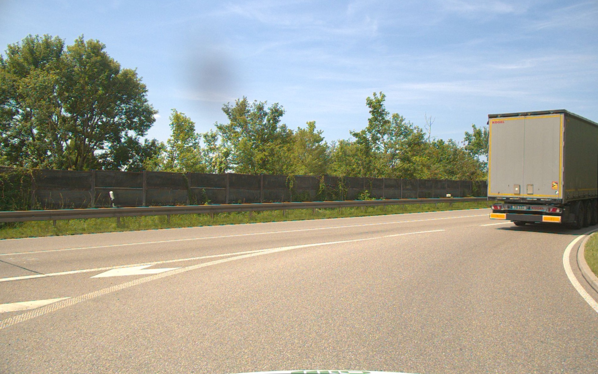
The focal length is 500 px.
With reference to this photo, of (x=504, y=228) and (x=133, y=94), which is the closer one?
(x=504, y=228)

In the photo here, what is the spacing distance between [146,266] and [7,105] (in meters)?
24.9

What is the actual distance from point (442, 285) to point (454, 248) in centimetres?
482

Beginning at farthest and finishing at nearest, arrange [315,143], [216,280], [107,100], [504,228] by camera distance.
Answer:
[315,143] → [107,100] → [504,228] → [216,280]

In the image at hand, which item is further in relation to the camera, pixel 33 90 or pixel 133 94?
pixel 133 94

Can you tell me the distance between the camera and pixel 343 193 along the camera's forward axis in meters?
28.5

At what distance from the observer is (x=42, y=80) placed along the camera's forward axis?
24209mm

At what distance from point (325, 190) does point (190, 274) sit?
19.0m

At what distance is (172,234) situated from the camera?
1647cm

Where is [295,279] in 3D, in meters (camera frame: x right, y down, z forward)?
(-0.14, 1.50, 8.33)

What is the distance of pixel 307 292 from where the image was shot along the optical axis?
24.0ft

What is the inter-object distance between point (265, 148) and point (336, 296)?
2271 cm

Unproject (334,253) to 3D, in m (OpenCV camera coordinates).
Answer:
(0.69, 1.48, 11.27)

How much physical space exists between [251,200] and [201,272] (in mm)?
14923

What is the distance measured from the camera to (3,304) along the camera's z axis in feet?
20.9

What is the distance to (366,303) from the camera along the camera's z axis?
6.55 m

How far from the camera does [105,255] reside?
435 inches

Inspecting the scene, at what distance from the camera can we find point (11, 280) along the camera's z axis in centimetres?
802

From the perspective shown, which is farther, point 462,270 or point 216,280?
point 462,270

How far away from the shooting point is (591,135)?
19490 mm

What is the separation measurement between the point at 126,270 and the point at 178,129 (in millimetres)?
18063

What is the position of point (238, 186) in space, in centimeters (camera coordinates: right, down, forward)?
(-303, 12, 2318)

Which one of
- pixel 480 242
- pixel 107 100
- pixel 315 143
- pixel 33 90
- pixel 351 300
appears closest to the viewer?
pixel 351 300
